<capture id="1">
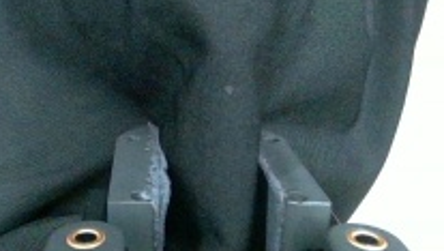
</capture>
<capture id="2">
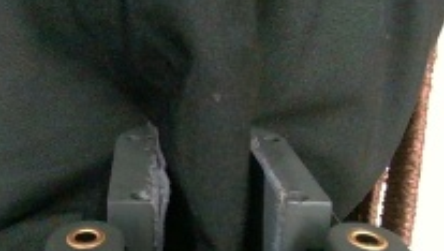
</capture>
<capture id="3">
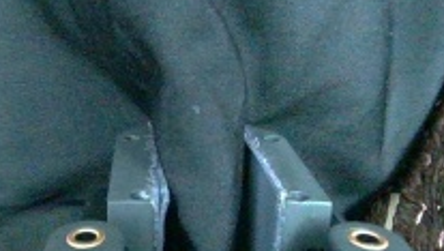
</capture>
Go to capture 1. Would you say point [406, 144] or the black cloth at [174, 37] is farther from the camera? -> Point [406, 144] is further away.
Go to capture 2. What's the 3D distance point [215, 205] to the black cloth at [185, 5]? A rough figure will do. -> 35 mm
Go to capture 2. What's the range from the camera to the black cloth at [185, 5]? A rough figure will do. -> It's roughly 80 mm from the lens.
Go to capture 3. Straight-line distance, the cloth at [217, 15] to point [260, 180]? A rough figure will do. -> Best guess: 30 mm.
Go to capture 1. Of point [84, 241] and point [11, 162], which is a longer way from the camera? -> The more distant is point [11, 162].
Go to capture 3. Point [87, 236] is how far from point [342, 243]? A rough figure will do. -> Straight line: 39 mm.
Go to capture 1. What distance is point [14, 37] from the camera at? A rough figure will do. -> Depth: 90 mm.
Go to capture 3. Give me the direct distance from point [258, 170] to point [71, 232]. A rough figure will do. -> That's roughly 34 mm.
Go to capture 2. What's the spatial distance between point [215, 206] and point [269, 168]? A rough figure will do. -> They're about 12 mm apart.
